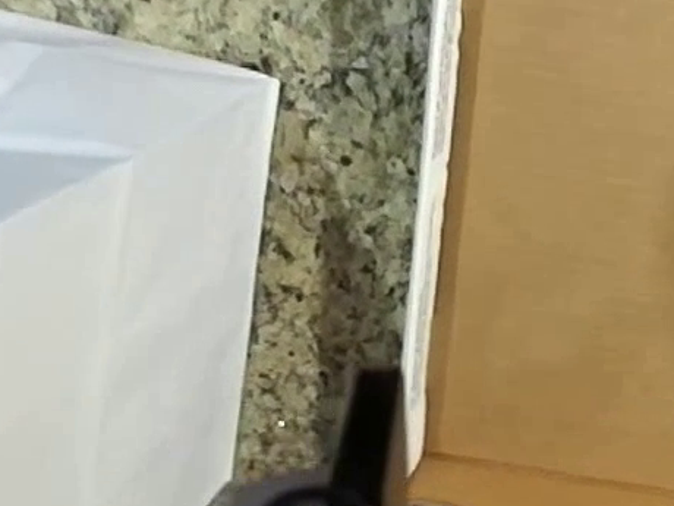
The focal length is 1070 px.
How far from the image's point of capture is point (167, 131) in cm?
42.2

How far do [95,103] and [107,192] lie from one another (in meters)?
0.058

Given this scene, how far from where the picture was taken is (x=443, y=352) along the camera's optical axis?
1.791ft

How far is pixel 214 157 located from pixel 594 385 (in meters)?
0.220

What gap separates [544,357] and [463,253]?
0.068 meters

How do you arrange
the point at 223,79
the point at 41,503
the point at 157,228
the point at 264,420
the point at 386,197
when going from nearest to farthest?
the point at 41,503, the point at 157,228, the point at 223,79, the point at 386,197, the point at 264,420

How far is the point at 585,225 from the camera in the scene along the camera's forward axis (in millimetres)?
507

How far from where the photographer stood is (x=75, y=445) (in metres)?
0.412

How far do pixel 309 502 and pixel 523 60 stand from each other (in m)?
0.399

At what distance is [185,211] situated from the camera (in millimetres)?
453

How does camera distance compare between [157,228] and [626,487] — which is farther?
[626,487]

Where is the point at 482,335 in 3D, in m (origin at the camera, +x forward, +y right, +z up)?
(0.540, 0.074, -0.042)

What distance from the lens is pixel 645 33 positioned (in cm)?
46.9

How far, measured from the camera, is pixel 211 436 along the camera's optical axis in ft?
1.849

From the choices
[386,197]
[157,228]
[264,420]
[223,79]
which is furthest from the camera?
[264,420]

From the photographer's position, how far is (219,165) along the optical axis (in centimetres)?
47.4

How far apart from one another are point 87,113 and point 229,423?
0.219 metres

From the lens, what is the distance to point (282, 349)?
0.574 meters

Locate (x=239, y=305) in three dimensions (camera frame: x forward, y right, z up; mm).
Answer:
(549, -47, -27)

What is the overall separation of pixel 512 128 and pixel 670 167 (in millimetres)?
76

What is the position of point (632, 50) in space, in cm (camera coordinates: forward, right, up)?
(47.3, 13.2, 9.1)

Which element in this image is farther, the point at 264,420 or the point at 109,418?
the point at 264,420
